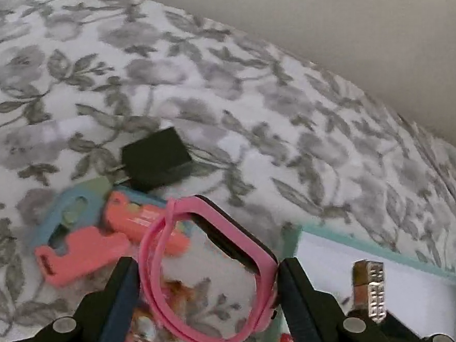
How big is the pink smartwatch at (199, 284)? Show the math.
Actual span: about 4.9 cm
Opposite edges: (165, 327), (245, 229)
Apparent span = sqrt((245 - 165)^2 + (327 - 229)^2) = 127 px
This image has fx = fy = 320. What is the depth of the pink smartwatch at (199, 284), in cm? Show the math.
Distance from the camera = focal length * actual span / apparent span = 320 * 4.9 / 127 = 12.3 cm
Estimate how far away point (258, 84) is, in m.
0.377
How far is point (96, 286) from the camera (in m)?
0.228
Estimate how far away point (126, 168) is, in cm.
26.1
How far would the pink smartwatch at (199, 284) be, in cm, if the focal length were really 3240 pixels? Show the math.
Distance from the camera = focal length * actual span / apparent span = 3240 * 4.9 / 127 = 125.0 cm
